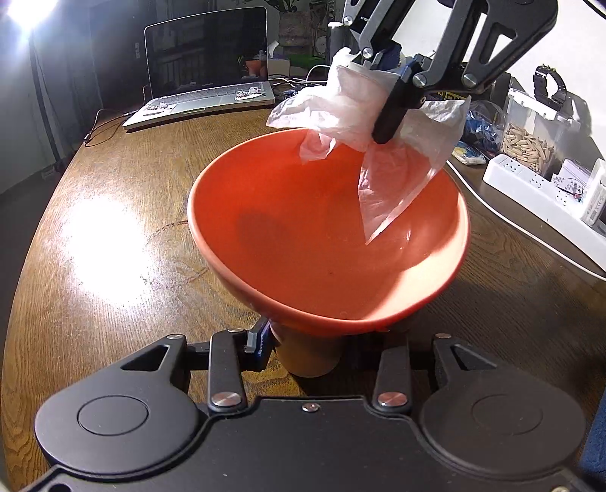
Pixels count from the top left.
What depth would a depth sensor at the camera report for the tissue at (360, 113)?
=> 14.1 centimetres
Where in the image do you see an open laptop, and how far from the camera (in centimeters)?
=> (204, 76), 60.8 centimetres
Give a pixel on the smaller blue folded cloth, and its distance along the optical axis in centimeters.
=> no smaller blue folded cloth visible
